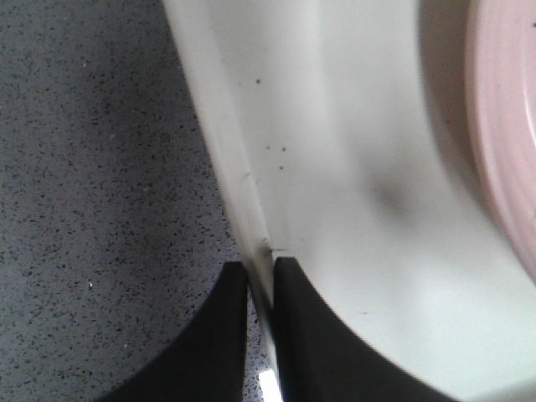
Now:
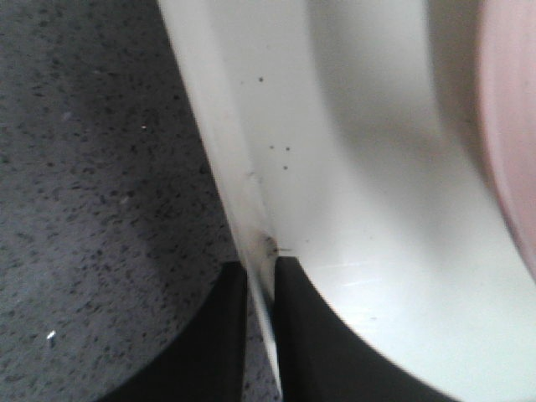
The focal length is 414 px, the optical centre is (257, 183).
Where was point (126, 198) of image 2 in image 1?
[147, 188]
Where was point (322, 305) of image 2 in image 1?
on the gripper
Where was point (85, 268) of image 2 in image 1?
[117, 233]
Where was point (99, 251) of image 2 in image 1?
[127, 222]
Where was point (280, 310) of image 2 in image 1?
on the gripper
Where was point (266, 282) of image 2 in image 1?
moved
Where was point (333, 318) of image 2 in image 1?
on the gripper
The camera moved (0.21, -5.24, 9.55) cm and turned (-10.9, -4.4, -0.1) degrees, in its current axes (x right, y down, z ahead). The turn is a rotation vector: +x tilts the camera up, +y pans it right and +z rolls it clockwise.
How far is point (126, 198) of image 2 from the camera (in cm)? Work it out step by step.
Match in image 1: (147, 188)
Lens distortion: small
Without the rotation = (147, 188) rotated by (10.9, 4.4, 0.1) degrees = (179, 109)
Shift in y = 109 - 198 = -89 px
Pixels from centre = 109 - 183 = -74 px
Depth = (focal length * move down - pixels from centre * move ahead) / shift = (414 * (-5.24) - (-74) * 9.55) / (-89) = (-2169.36 - (-706.7)) / (-89) = -1462.66 / (-89) = 16.4 cm
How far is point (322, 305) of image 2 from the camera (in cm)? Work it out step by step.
Match in image 1: it moves with the camera, so can't triangulate
Depth: about 9.1 cm
